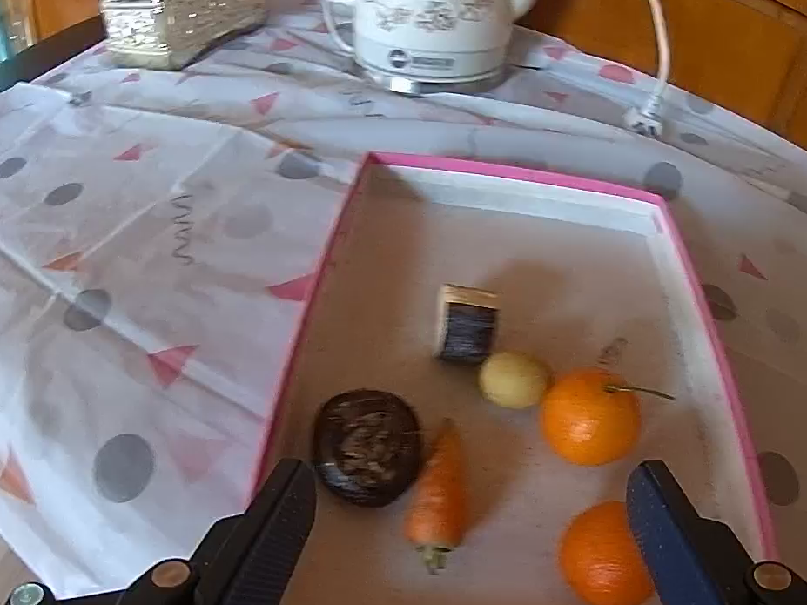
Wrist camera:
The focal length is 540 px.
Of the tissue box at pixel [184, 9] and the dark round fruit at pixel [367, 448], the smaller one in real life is the dark round fruit.
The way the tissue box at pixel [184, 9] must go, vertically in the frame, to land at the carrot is down.
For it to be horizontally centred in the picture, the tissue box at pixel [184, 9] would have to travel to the right.
